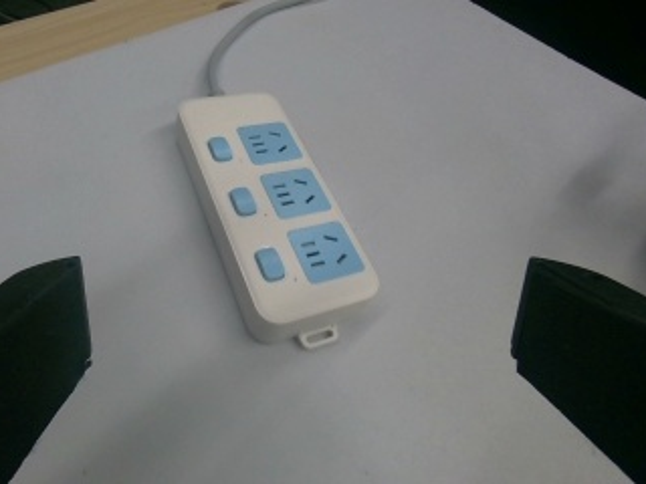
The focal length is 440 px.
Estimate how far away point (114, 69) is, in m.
0.33
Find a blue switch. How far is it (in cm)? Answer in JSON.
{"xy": [271, 265], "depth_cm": 22.8}
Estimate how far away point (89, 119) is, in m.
0.30
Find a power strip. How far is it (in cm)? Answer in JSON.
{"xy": [297, 265], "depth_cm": 23.1}
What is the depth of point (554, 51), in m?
0.47
